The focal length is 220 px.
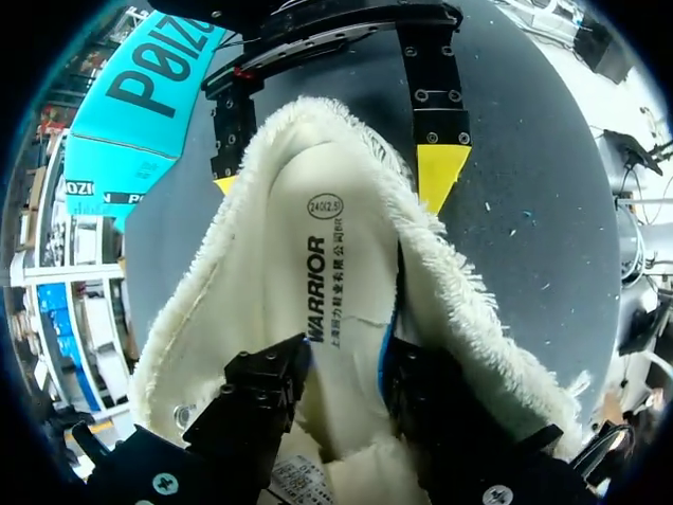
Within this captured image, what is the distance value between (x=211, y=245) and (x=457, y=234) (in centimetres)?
11.1

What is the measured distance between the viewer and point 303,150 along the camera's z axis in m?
0.109

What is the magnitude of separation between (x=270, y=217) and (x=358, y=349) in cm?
8.0

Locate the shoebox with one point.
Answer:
[147, 93]

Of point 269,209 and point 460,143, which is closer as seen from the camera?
point 460,143

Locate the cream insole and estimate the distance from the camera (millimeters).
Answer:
[331, 285], 103 millimeters

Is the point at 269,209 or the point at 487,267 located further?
the point at 269,209

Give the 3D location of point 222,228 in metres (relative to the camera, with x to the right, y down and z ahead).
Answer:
(-0.047, -0.010, 0.083)

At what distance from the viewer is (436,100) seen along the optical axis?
0.071m

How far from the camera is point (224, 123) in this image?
9.6 centimetres

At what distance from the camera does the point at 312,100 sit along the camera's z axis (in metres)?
0.076

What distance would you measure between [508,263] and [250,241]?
0.125 metres

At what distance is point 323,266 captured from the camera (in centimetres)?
10.6

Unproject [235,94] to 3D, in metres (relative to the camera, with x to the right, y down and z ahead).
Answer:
(-0.056, -0.086, 0.090)

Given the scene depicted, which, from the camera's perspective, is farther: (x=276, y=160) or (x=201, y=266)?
(x=276, y=160)

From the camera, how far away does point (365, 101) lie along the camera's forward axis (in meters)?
0.114

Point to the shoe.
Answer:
(474, 317)

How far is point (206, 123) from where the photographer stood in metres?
0.179

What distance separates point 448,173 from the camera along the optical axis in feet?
0.251

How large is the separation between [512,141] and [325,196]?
109mm
